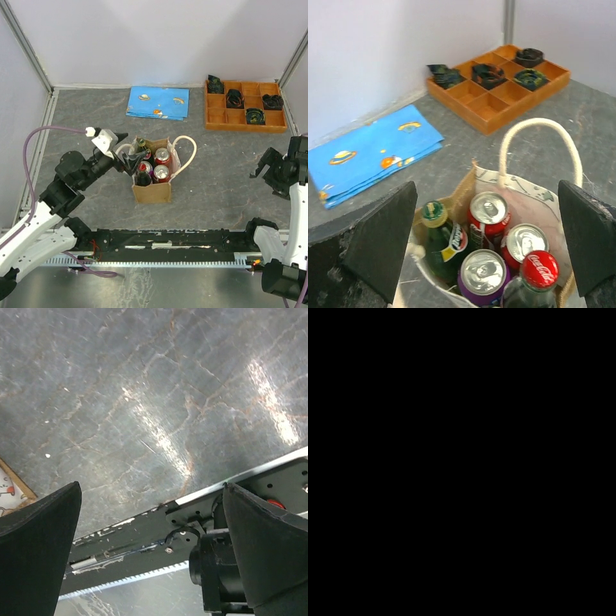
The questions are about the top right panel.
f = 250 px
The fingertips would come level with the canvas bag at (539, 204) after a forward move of 93 millimeters.
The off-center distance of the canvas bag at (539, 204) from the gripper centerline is 74 millimeters to the right.
